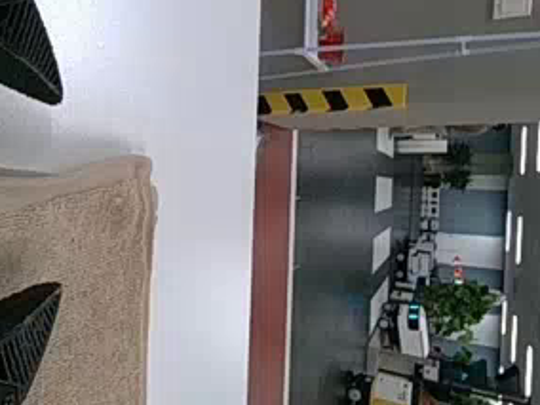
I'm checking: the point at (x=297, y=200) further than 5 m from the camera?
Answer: No.
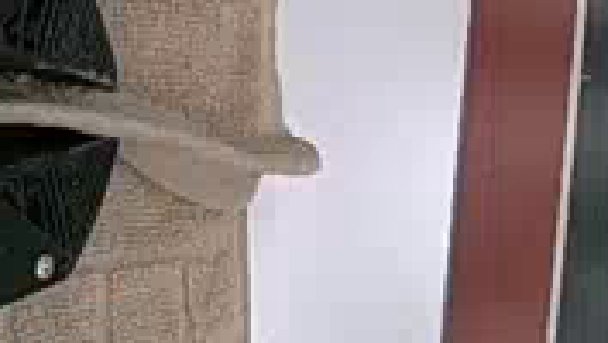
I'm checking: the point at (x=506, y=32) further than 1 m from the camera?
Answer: Yes.
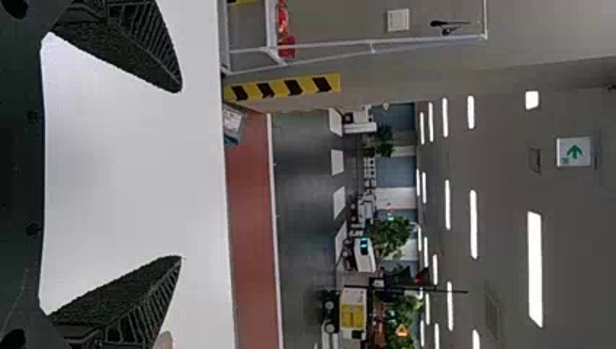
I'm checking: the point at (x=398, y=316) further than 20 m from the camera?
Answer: No.
